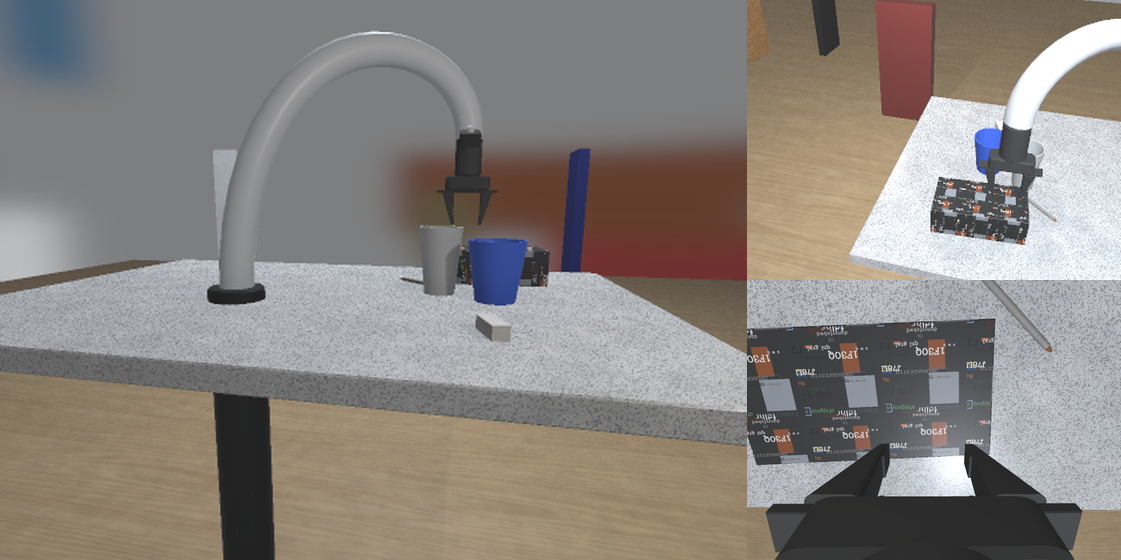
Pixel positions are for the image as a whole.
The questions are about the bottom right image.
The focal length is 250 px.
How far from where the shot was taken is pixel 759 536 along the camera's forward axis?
108.2cm

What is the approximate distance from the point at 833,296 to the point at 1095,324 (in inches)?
10.09

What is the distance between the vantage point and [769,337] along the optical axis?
179 mm

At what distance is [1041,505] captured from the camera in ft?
0.33

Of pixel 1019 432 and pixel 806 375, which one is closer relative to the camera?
pixel 806 375

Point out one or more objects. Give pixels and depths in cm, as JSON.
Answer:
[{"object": "pen", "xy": [1018, 314], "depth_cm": 23.3}, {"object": "box", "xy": [869, 390], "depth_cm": 19.4}]

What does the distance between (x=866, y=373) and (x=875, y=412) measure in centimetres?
3.2

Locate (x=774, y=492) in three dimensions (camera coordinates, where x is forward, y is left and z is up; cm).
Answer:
(30.0, 19.5, -8.9)

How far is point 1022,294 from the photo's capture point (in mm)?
234

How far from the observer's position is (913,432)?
0.679 feet

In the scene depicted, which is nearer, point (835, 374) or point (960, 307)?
point (835, 374)

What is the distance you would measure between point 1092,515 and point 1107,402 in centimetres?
106.3

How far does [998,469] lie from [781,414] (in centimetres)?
17.6

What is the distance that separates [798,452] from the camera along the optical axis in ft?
0.69

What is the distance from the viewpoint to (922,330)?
18.0cm

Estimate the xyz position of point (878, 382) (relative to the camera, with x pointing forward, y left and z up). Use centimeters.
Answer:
(19.2, 4.4, 2.9)

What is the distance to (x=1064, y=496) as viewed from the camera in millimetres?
313

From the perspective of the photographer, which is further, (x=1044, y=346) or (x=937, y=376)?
(x=1044, y=346)
